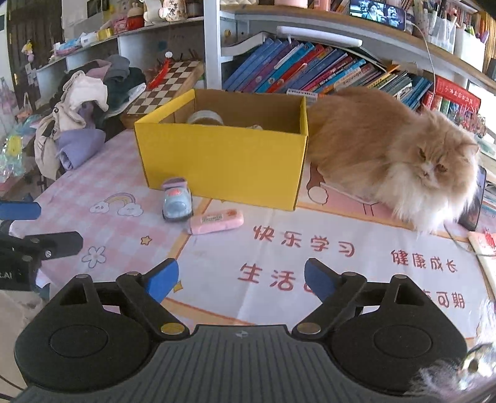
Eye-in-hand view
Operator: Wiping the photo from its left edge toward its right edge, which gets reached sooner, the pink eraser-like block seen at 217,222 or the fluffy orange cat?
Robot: The pink eraser-like block
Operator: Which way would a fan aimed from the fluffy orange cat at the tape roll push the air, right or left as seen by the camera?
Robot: Left
